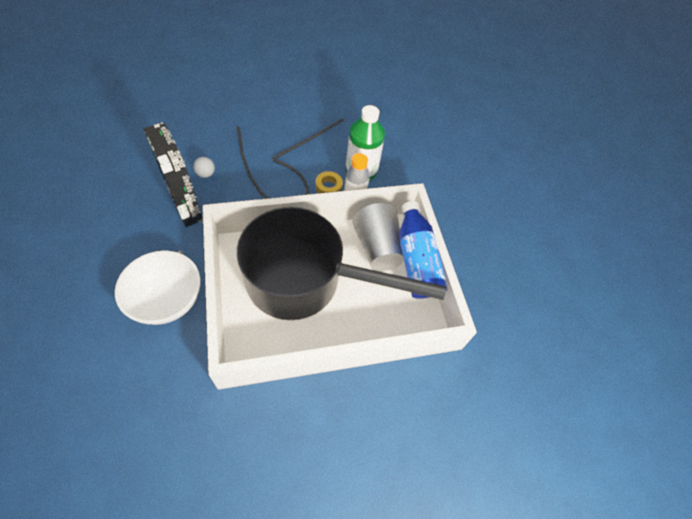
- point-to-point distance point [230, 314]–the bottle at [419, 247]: 33.4 centimeters
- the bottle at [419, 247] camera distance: 72.0 centimeters
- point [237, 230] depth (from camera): 82.3 centimeters
